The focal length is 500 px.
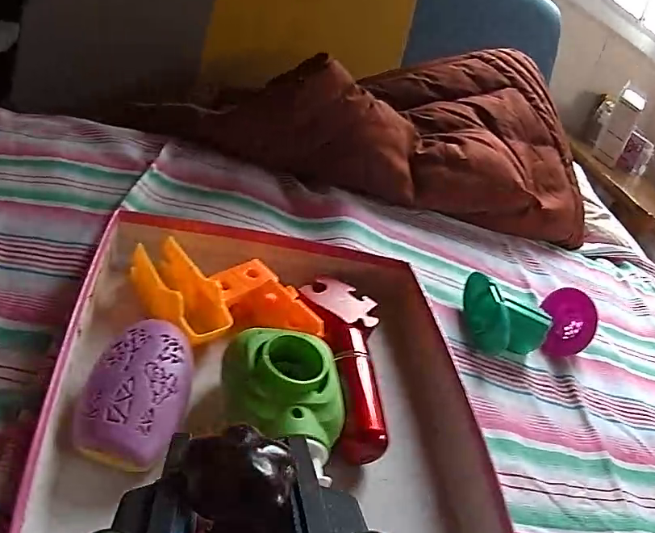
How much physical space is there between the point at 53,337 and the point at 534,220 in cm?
49.6

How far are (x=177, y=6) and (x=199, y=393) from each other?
85.1 centimetres

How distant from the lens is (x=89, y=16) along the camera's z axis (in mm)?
794

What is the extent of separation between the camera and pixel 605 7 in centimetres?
124.9

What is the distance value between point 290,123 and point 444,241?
176mm

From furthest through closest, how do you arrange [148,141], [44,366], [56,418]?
1. [148,141]
2. [44,366]
3. [56,418]

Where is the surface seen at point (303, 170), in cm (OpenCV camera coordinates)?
(-2.0, -8.6, 44.4)

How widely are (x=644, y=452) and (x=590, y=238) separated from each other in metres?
0.422

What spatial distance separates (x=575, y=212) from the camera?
589mm

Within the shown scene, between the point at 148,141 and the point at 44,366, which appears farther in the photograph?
the point at 148,141

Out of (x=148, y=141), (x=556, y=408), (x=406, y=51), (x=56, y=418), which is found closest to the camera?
(x=56, y=418)

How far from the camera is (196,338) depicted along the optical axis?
0.738 ft

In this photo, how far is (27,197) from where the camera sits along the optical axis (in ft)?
1.001

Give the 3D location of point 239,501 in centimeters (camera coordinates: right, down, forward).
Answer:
(-1.6, 4.4, 8.5)

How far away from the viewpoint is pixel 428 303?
0.963 ft

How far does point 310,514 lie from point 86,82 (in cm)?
98.9

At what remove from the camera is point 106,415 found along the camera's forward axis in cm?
16.7

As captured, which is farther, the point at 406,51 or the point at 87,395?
the point at 406,51

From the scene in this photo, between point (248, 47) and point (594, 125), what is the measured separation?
1109mm

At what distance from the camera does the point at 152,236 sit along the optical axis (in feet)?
0.914

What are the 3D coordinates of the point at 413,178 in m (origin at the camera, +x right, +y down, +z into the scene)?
(0.084, -0.085, 0.468)

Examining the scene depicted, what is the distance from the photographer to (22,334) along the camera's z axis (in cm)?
21.5
